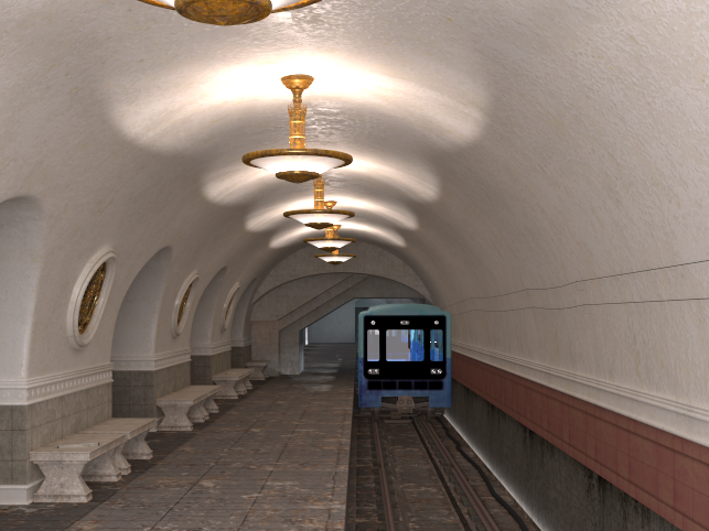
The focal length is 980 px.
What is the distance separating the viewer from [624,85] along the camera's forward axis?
5674 mm

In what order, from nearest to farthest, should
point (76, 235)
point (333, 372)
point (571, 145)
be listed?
point (571, 145)
point (76, 235)
point (333, 372)

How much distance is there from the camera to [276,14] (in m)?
7.08

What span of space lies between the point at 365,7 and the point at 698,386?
3.43m

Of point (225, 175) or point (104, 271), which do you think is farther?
point (225, 175)

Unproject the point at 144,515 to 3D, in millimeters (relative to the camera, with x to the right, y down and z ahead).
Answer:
(-1942, 2314, 8933)

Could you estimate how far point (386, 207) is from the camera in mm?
18053

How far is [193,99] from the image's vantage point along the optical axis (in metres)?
8.94

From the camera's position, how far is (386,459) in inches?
737

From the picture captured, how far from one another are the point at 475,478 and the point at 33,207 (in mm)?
10720

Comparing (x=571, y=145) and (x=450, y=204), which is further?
(x=450, y=204)

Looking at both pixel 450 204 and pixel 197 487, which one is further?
pixel 450 204

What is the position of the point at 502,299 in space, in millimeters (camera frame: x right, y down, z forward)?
(2226, 511, 14802)

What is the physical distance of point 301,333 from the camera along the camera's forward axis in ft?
105

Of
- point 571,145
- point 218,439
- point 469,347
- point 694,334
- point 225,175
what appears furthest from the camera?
point 469,347

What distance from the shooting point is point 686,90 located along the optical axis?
16.6ft

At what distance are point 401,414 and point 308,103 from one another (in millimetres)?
18213

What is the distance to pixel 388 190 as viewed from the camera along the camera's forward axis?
1563 cm

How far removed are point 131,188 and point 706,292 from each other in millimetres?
6357

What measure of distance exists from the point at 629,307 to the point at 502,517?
21.5 feet

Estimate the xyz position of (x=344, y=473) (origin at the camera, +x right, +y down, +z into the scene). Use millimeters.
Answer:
(-117, 2430, 11344)

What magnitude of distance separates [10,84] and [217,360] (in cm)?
1647

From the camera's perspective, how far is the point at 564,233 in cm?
925
